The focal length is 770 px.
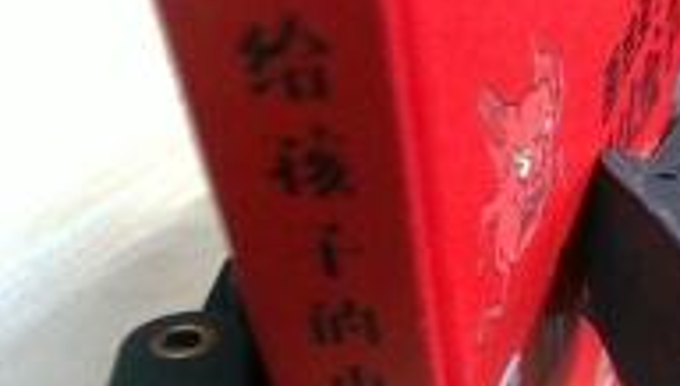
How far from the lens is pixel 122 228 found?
275mm

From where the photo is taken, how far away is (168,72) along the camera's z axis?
351 millimetres

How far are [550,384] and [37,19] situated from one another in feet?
1.017

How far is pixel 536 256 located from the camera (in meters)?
0.078

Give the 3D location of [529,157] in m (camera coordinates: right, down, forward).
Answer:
(0.018, -0.003, 0.072)

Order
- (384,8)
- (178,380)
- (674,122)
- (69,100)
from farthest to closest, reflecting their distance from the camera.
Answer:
(69,100)
(674,122)
(178,380)
(384,8)

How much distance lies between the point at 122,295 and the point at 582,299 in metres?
0.184

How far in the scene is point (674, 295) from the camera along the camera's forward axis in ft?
0.252

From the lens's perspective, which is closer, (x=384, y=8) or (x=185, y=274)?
(x=384, y=8)

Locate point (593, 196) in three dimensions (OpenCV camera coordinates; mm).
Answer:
(32, 0, 96)

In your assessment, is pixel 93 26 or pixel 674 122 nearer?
pixel 674 122

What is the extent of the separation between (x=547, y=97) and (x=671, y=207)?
21 millimetres

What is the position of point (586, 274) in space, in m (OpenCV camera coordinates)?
(0.033, 0.011, 0.102)

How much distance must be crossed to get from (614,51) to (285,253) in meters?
0.057

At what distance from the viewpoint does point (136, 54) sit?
0.352 metres

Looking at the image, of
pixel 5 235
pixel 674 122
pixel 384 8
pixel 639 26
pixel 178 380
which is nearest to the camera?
pixel 384 8

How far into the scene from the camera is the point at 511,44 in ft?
0.205

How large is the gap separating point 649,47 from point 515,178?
0.239ft

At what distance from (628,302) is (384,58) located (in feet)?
0.182

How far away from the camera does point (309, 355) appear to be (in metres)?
0.065

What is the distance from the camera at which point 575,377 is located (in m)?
0.110

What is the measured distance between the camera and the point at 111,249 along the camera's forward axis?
26.6 cm
